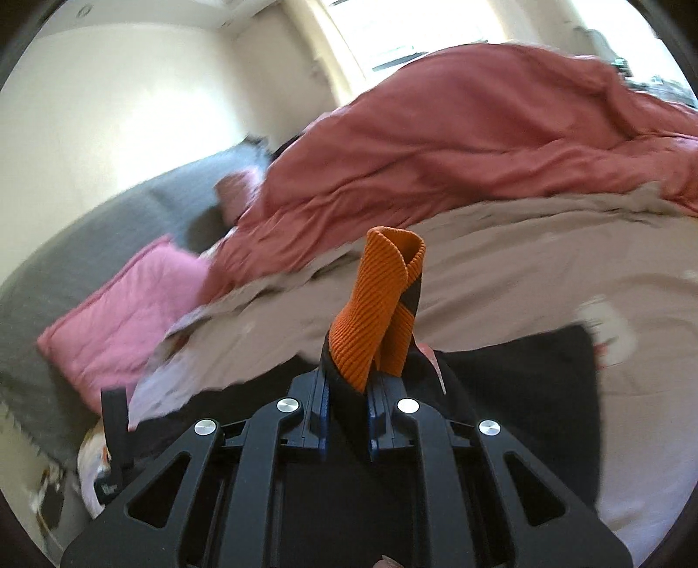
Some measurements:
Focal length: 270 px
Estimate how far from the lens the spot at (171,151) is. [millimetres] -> Maybe 1258 mm.
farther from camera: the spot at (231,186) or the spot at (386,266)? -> the spot at (231,186)
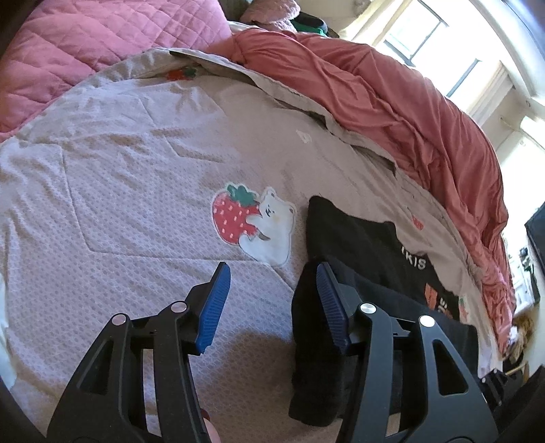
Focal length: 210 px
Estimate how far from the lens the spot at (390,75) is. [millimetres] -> Maybe 425 mm.
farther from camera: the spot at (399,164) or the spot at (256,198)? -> the spot at (399,164)
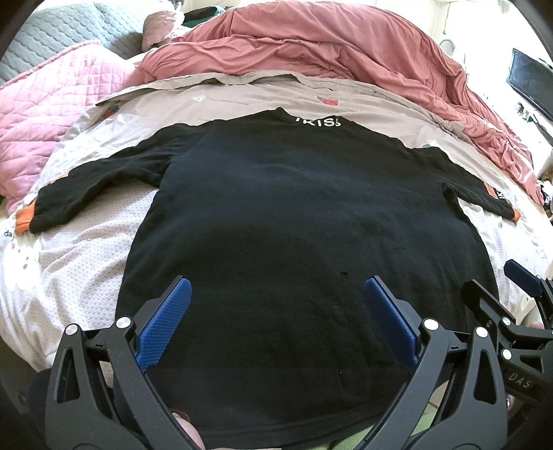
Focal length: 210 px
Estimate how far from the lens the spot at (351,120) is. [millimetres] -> Maybe 405 mm.
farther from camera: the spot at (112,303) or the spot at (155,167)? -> the spot at (155,167)
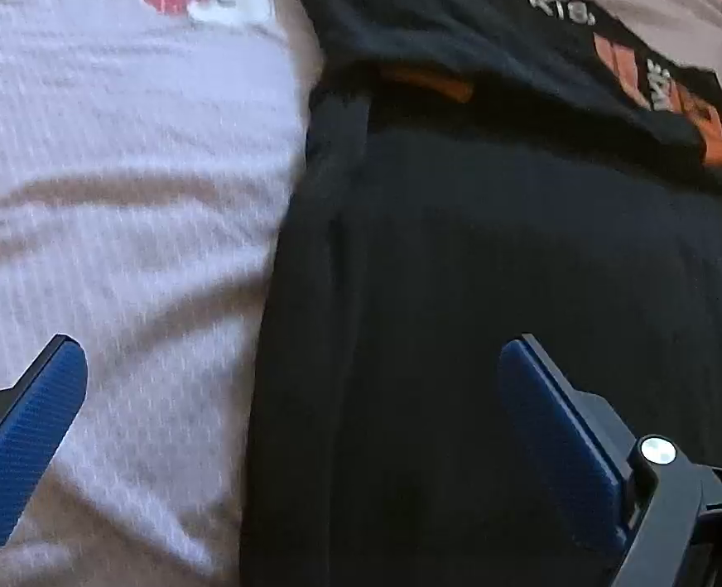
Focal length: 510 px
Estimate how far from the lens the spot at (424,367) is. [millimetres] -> Maybe 165 mm.
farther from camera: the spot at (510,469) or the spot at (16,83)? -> the spot at (16,83)
